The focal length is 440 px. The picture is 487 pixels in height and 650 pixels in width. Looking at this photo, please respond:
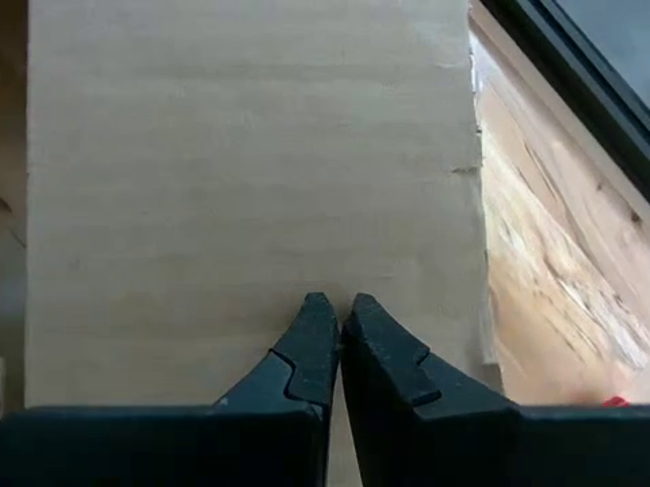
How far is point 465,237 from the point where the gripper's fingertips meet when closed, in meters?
0.041

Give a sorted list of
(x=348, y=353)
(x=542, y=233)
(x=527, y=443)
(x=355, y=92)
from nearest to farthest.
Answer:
(x=527, y=443) < (x=348, y=353) < (x=355, y=92) < (x=542, y=233)

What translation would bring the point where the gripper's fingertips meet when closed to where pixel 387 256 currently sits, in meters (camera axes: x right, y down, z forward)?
(0.012, -0.015, 0.007)

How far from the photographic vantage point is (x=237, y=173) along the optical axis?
0.370 ft

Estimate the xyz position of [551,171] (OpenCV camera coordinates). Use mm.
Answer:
(137, -44, 273)

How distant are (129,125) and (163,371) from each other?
0.063m

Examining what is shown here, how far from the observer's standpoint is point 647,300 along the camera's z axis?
278 millimetres

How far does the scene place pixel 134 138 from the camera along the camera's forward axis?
10.9 centimetres

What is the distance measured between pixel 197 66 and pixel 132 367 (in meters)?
0.079

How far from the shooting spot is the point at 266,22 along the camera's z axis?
119 mm

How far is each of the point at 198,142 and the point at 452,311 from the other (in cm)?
8.0

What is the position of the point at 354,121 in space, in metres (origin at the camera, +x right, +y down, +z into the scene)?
(0.008, -0.033, 0.120)

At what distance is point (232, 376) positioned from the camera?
0.349ft

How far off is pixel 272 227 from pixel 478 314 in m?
0.059

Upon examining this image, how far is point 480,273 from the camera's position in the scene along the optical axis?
120 mm

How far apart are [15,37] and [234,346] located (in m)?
0.218

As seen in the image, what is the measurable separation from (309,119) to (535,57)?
22.6cm

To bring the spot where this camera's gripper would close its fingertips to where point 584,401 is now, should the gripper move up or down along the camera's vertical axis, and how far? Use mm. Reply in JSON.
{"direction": "down", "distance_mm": 74}

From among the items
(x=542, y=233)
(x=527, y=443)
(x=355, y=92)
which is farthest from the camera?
(x=542, y=233)

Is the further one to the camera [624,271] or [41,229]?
[624,271]

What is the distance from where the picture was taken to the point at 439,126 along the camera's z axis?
12.4cm

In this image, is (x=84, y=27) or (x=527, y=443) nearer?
(x=527, y=443)

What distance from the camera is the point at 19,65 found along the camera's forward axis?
0.699 ft

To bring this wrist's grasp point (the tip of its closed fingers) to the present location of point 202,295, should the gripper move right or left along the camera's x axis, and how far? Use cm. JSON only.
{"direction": "left", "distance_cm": 3.4}

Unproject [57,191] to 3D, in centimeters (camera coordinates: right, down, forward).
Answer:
(-6.6, -1.3, 10.4)

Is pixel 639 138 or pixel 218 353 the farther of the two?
pixel 639 138

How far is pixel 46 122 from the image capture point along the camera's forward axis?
10.5cm
